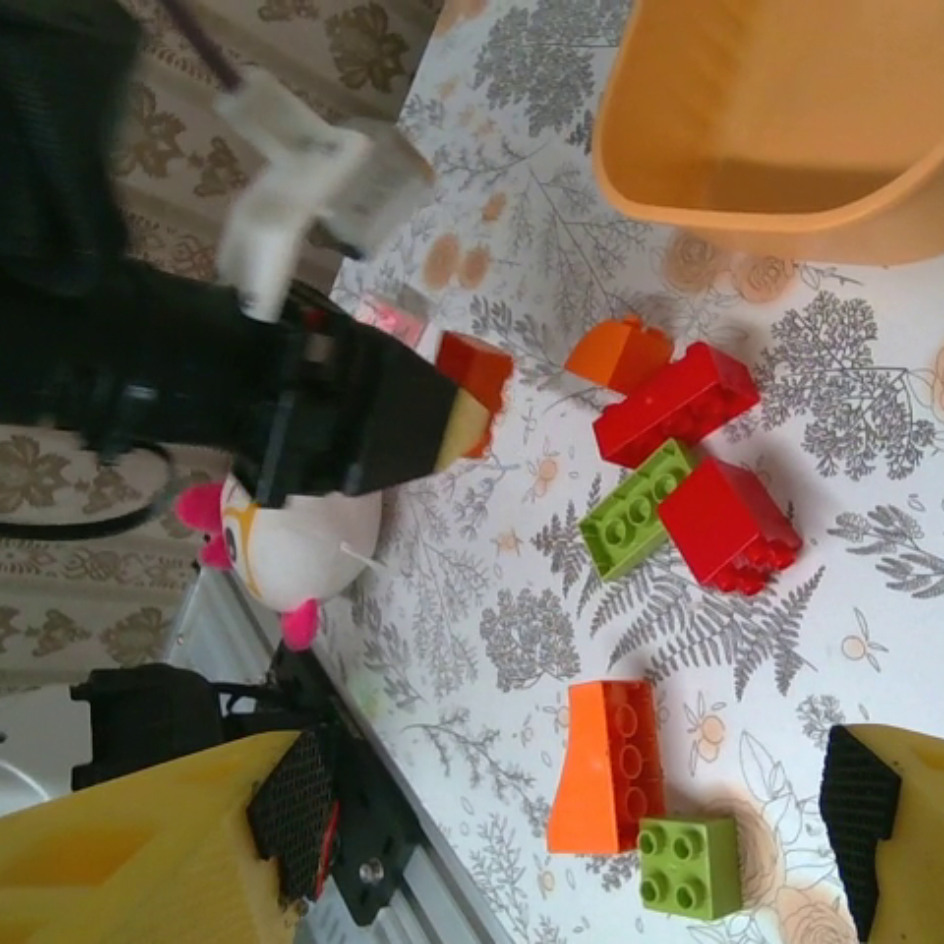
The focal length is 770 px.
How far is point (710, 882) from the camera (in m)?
0.268
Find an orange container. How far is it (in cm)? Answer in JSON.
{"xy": [860, 132], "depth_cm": 30.1}
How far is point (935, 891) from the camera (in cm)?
6.8
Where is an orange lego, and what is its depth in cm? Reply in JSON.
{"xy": [610, 787], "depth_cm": 29.2}
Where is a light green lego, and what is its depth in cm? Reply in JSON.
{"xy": [624, 530], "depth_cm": 33.6}
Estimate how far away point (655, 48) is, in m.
0.324
